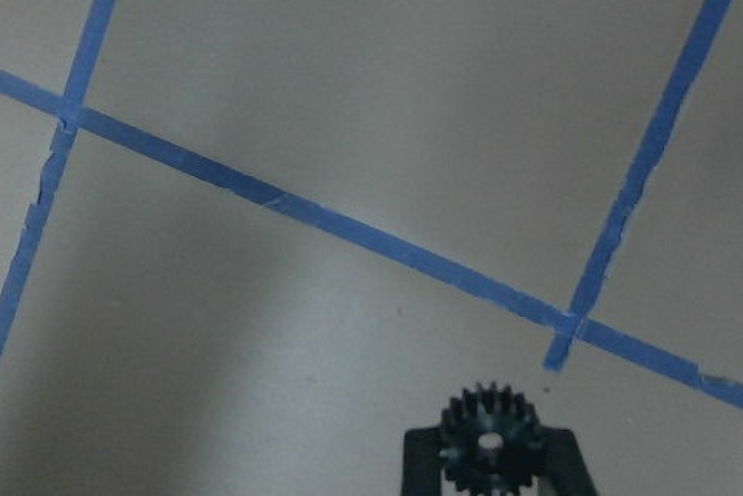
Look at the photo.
1. Looking at this frame, how far are the fingertips from the small black gear? Report lengths in centimeters.
Roughly 1.5cm.
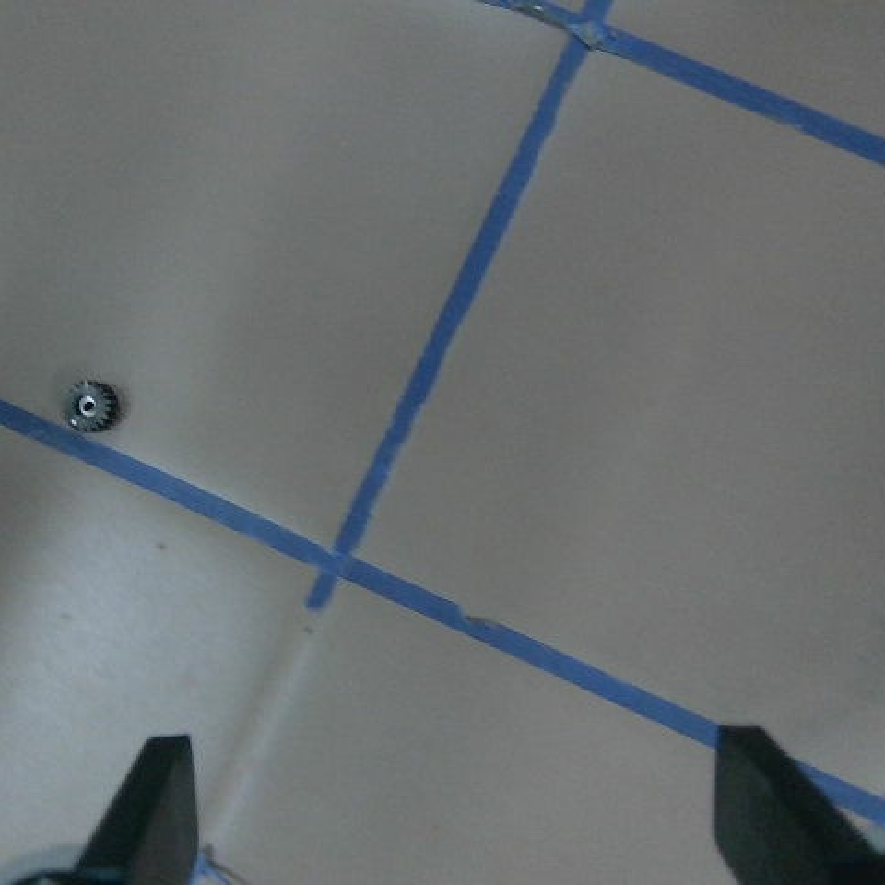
2. Looking at this frame, how far are the fingertips from the small black gear? Report lengths in centimeters.
Roughly 25.5cm.
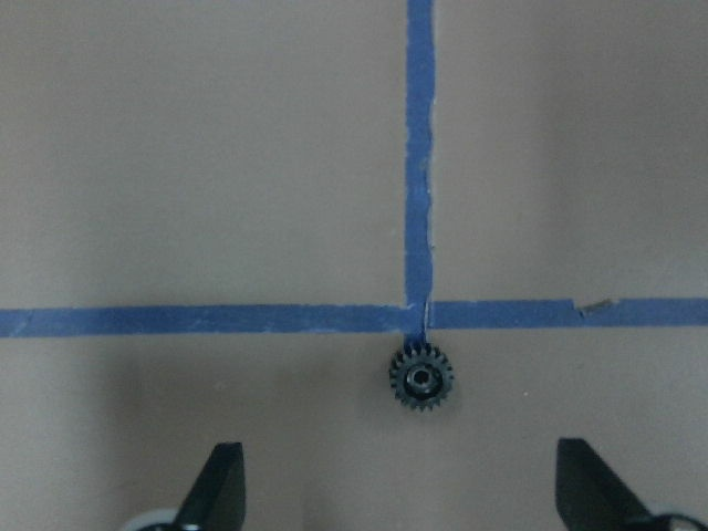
3. Looking at this frame, how far are the fingertips from the small black gear? Report lengths in centimeters.
Roughly 2.9cm.
